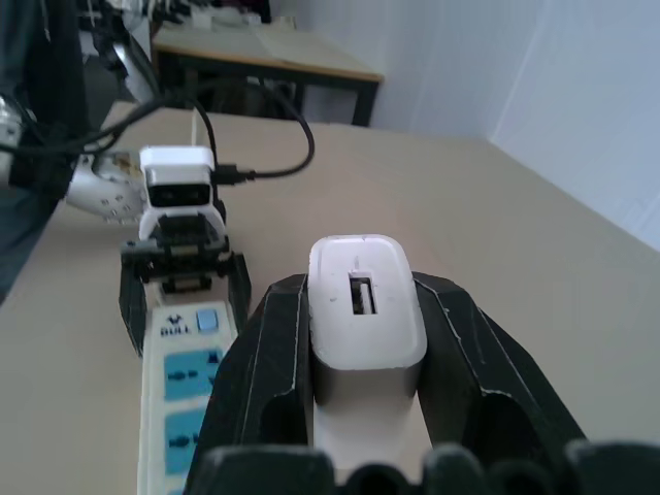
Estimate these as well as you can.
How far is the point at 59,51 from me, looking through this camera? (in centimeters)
Around 90.8 cm.
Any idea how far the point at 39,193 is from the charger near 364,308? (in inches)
Around 14.3 in.
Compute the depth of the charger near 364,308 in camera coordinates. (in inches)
Around 3.3 in.
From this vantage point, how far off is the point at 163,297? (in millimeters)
Around 333 mm.
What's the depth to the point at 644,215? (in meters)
Around 0.611 m.
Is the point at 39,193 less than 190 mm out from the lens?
Nope.
